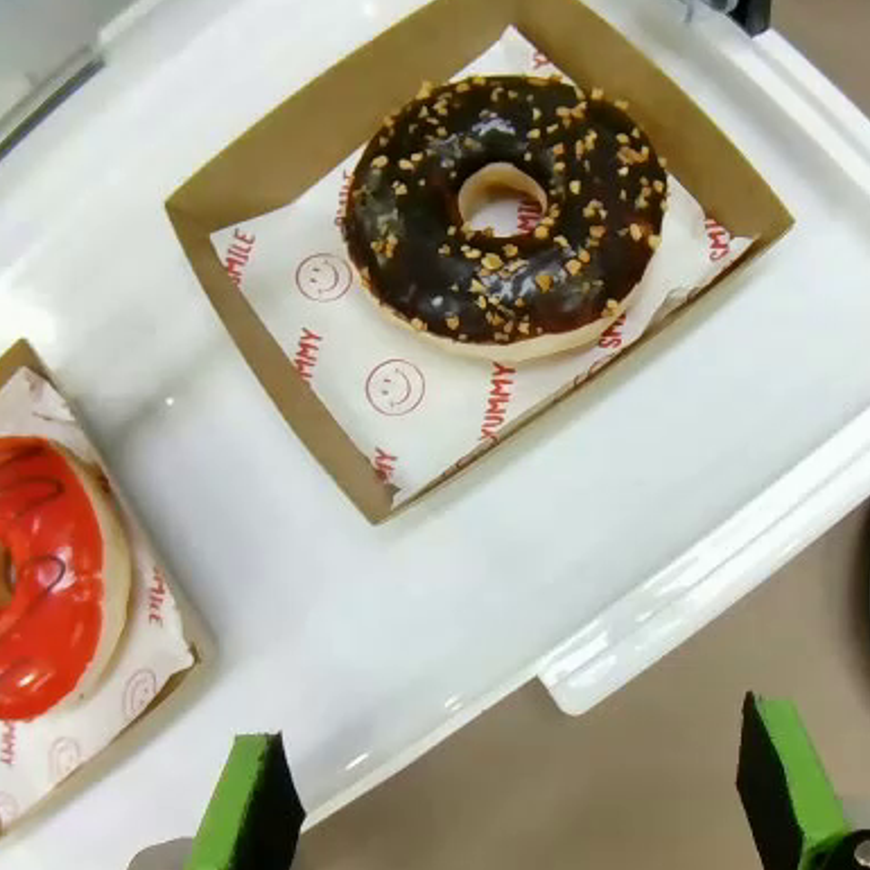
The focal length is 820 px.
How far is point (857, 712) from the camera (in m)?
0.223
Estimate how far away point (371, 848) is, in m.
0.246
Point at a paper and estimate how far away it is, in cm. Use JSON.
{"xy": [416, 405], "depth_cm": 25.1}
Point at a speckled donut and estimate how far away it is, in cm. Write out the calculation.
Pixel: (523, 294)
Edge pixels: (353, 180), (656, 247)
Size in the image = √((656 − 353)² + (247 − 180)²) = 310 px
True size ≈ 8.9 cm
Distance from the camera = focal length × true size ÷ size in the image = 820 × 8.9 ÷ 310 = 23.5 cm
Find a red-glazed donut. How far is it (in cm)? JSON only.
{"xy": [16, 543], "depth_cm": 23.8}
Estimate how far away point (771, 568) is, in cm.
20.5
